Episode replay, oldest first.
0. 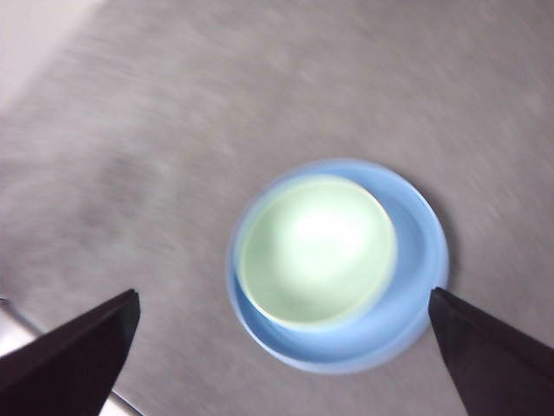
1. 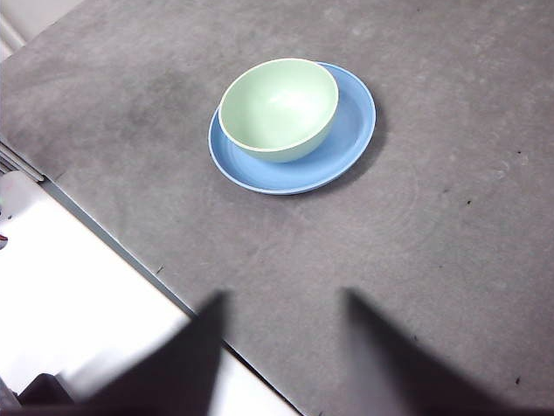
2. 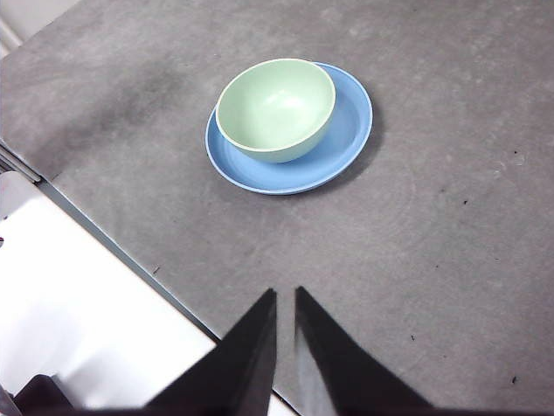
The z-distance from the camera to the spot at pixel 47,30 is 0.718 metres.
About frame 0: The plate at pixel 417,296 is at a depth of 0.340 metres.
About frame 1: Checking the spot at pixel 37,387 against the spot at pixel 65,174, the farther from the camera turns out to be the spot at pixel 65,174.
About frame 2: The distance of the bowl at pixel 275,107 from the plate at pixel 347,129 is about 0.095 metres.
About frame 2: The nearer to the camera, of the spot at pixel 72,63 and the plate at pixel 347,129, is the plate at pixel 347,129.
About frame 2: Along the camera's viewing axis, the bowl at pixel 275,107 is 0.490 metres out.
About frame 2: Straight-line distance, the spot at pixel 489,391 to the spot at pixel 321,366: 0.307 metres.
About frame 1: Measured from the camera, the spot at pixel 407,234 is 0.390 metres away.
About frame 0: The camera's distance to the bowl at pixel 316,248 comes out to 0.389 metres.
